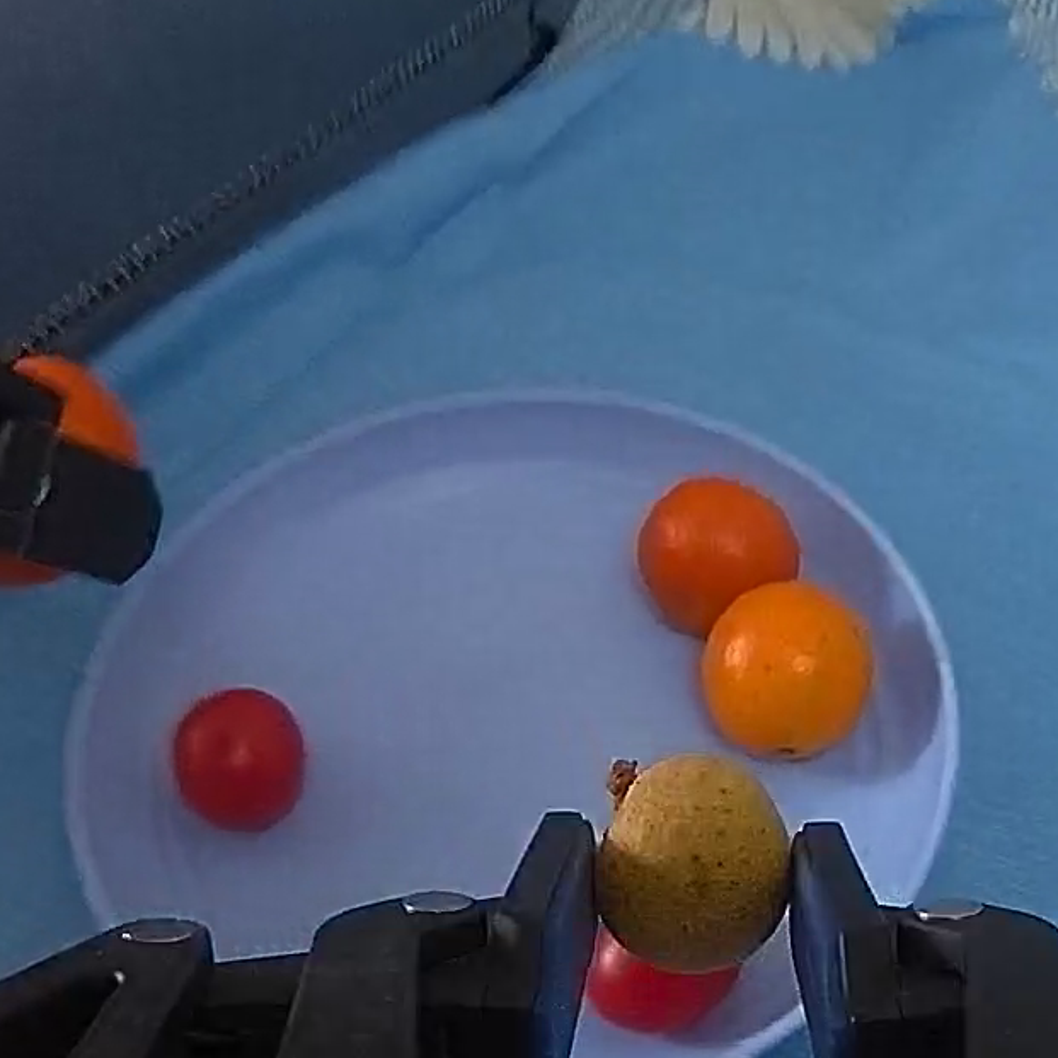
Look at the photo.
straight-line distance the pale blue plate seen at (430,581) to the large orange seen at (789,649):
9.8 cm
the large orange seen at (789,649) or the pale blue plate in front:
The large orange
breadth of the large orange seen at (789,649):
3.6 cm
